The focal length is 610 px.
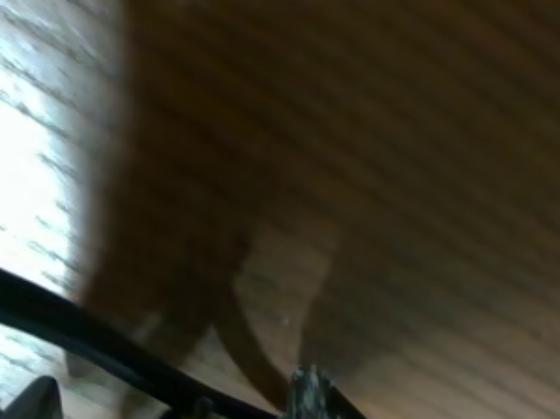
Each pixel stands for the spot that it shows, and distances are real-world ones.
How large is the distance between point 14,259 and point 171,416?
0.128 feet

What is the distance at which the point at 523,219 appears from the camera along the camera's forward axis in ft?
0.316

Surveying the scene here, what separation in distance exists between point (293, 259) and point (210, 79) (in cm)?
3.0

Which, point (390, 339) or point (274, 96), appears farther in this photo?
point (390, 339)

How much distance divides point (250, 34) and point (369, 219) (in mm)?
32

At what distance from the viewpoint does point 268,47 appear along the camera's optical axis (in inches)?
3.14

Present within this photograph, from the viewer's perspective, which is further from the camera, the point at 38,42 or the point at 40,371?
the point at 40,371

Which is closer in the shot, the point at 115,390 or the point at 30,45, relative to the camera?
the point at 30,45

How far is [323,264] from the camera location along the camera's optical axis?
3.75 inches

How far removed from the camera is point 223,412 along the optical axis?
4.08 inches

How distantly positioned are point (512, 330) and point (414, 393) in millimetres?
19

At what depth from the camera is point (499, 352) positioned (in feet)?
0.351

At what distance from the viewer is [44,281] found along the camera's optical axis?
0.295ft

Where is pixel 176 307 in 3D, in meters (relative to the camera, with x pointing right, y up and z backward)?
(-0.016, -0.016, -0.095)

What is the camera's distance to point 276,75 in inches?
3.21

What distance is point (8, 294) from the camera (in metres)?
0.090

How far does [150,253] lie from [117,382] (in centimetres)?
2.5

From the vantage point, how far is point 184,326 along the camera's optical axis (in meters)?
0.097

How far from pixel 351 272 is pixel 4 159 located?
0.054 meters

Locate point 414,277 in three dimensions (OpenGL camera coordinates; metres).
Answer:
(0.020, -0.011, -0.098)

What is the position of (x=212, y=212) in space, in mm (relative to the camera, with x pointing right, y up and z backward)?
(-10, 0, -89)
